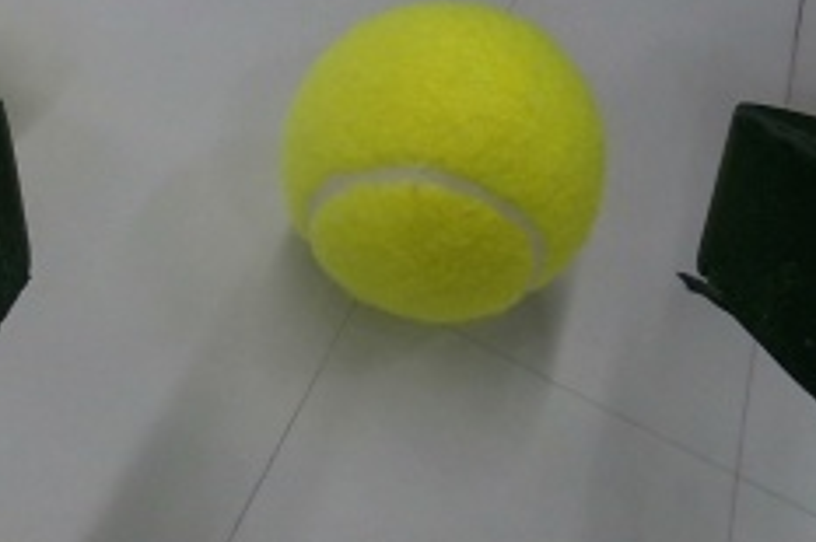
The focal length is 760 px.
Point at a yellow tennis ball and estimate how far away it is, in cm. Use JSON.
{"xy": [443, 124], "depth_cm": 13.2}
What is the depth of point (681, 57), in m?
0.251
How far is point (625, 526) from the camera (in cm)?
15.7
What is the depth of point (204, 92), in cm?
21.0
